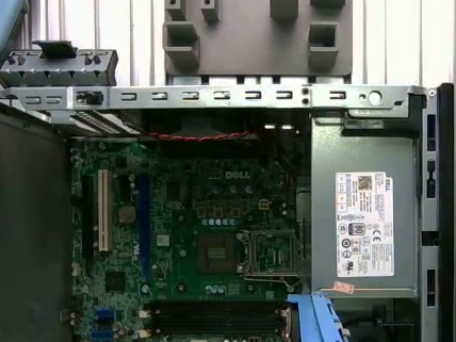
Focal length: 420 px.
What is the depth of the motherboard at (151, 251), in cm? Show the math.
True span ≈ 24.4 cm
Edges: (72, 251), (297, 251)
Span in pixels = 297 − 72 = 225 px
Depth = focal length × true span / span in pixels = 420 × 24.4 / 225 = 45.5 cm
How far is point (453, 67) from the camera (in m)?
0.47
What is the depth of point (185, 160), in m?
0.45
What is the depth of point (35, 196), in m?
0.39
